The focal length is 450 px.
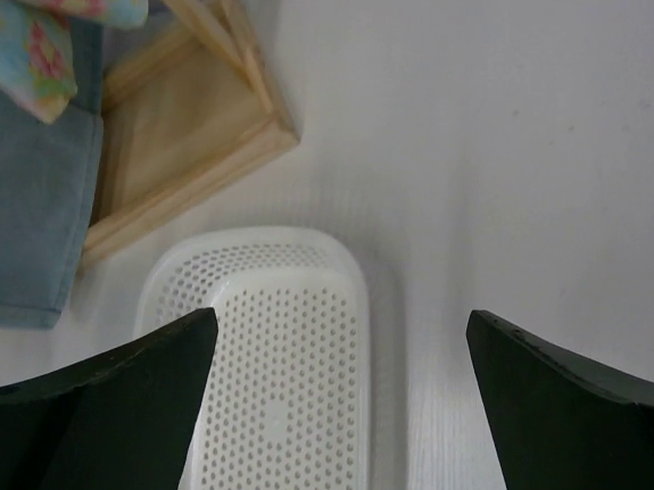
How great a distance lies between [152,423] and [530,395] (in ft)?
0.283

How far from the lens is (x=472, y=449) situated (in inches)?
15.10

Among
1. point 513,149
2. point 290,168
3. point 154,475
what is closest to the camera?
point 154,475

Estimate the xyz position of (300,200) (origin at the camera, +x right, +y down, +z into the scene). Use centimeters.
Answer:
(-2.8, -4.7, 50.3)

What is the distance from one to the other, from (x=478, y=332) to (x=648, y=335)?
1.019ft

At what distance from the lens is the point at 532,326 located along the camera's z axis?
0.389 metres

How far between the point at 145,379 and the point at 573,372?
3.50 inches

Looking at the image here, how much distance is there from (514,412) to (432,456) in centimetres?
32.2

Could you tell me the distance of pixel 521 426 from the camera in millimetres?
106

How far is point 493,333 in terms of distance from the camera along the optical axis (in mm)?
127

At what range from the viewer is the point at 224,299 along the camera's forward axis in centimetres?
50.7

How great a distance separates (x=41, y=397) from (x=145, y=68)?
0.639 meters

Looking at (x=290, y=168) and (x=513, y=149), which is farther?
(x=290, y=168)

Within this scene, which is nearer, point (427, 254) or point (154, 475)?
point (154, 475)

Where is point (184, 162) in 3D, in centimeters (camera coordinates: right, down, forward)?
(-17.7, -10.3, 57.4)

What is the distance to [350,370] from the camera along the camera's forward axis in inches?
17.23

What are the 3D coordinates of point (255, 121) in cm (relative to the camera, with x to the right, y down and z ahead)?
(-8.5, -14.8, 54.9)

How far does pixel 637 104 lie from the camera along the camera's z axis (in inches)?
15.96

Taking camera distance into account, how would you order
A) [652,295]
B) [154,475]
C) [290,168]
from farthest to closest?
1. [290,168]
2. [652,295]
3. [154,475]

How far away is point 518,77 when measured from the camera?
1.477ft

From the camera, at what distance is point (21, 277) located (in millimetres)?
494

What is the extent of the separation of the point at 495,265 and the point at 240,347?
274mm

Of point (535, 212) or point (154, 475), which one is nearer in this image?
point (154, 475)
